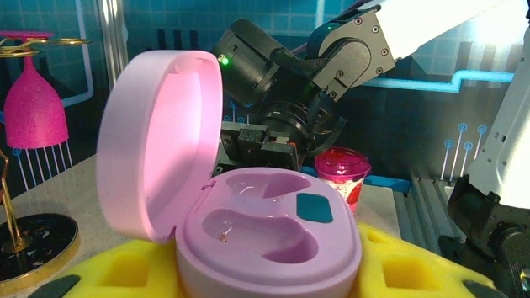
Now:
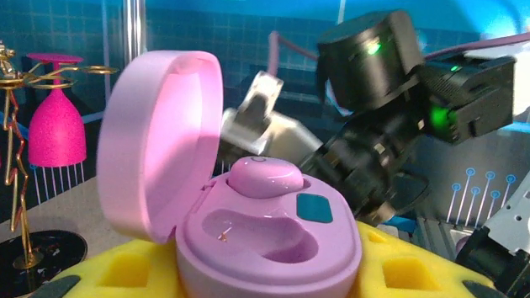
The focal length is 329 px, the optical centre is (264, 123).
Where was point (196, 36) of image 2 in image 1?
[175, 8]
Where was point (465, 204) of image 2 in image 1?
[458, 161]
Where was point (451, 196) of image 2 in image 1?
[444, 153]
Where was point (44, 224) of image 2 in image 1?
[33, 209]
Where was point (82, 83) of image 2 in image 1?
[59, 65]
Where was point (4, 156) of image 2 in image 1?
out of view
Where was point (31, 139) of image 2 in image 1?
[8, 121]
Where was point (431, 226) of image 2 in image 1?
[425, 185]
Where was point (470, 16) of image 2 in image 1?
out of view
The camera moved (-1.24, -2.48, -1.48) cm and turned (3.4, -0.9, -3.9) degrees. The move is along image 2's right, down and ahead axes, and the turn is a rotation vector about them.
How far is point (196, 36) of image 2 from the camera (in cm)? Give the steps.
In image 1: (175, 8)
Lens distortion: small
Without the rotation = (175, 8) rotated by (-3.4, 0.9, 3.9) degrees = (189, 24)
Shift in y = 24 − 36 = -12 px
Pixels from centre = 24 − 123 = -99 px
Depth = (focal length × move down − pixels from centre × move ahead) ÷ shift = (329 × (-2.48) − (-99) × (-1.48)) ÷ (-12) = (-815.92 − 146.52) ÷ (-12) = -962.44 ÷ (-12) = 80.2 cm
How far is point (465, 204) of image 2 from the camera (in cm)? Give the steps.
In image 1: (458, 161)
Lens distortion: small
Without the rotation = (458, 161) rotated by (-3.4, 0.9, 3.9) degrees = (463, 195)
Shift in y = 195 − 204 = -9 px, too small to triangulate
Depth by eye ≈ 68.5 cm
